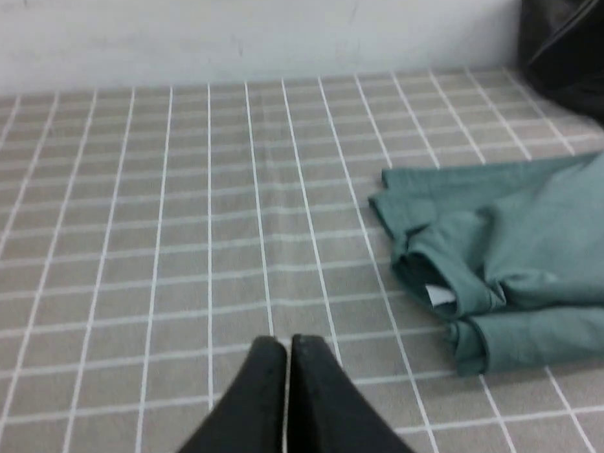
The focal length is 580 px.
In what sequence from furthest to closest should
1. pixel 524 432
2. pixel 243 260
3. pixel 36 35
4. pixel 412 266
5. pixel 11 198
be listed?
pixel 36 35, pixel 11 198, pixel 243 260, pixel 412 266, pixel 524 432

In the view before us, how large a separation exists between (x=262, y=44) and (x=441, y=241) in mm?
393

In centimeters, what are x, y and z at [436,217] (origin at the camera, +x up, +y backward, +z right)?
(0.8, -53.7, 12.1)

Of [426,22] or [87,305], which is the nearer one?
[87,305]

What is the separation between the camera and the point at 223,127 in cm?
67.8

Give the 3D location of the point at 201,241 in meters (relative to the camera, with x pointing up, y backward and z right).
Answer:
(-0.014, -0.528, -0.092)

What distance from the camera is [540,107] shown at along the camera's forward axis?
2.287ft

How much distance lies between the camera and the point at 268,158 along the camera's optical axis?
24.70 inches

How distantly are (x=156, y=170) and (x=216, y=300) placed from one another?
8.06 inches

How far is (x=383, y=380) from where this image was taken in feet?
1.352

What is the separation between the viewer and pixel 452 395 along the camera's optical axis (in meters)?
0.402

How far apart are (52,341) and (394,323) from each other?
0.264m

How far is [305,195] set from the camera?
0.577 meters

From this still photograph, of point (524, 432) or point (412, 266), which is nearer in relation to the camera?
point (524, 432)

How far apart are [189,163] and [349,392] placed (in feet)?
1.818

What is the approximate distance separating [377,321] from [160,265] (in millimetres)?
193

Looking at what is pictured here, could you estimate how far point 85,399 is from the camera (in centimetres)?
40.3

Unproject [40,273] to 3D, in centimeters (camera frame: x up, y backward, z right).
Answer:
(-4.1, -49.9, -22.7)

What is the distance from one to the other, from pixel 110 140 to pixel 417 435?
1.537 feet

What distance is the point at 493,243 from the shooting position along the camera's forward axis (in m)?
0.455

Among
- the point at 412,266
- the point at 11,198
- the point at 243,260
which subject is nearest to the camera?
the point at 412,266

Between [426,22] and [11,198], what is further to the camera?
[426,22]

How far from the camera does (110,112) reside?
0.707 m
